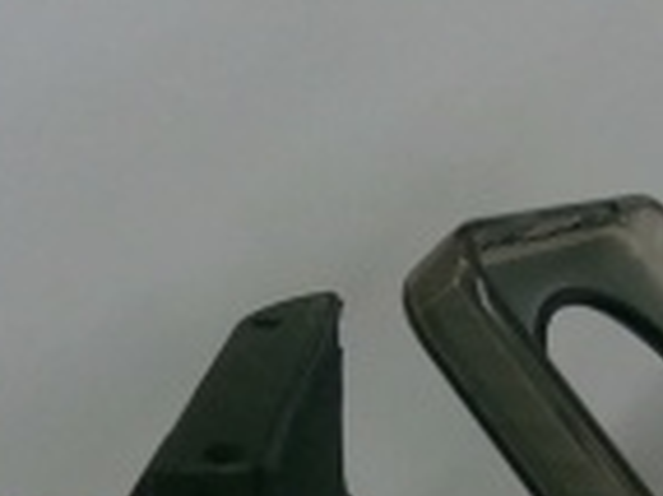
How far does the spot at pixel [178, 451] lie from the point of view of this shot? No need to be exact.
7 cm

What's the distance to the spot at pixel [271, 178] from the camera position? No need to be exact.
26 cm

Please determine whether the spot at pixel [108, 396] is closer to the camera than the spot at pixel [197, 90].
yes

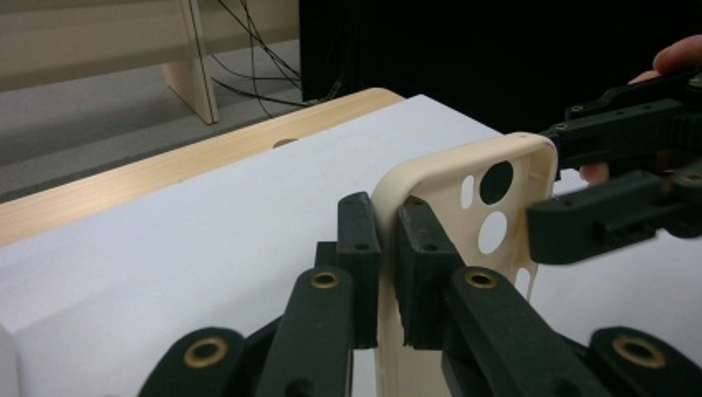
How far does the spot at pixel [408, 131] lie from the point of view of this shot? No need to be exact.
50 cm

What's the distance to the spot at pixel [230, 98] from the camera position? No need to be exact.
197 cm

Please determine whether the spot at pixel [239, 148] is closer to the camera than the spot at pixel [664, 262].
no

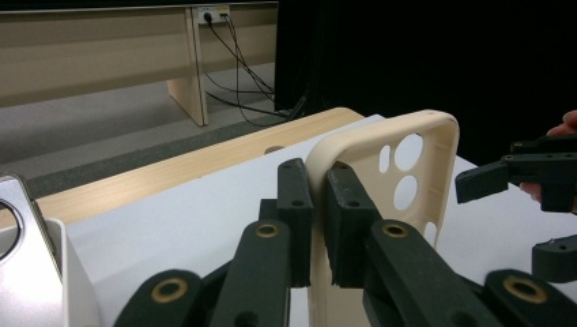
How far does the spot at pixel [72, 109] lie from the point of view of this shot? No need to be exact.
197 cm

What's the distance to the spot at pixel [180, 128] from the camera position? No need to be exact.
184 cm

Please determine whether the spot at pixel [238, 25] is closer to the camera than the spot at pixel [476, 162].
no

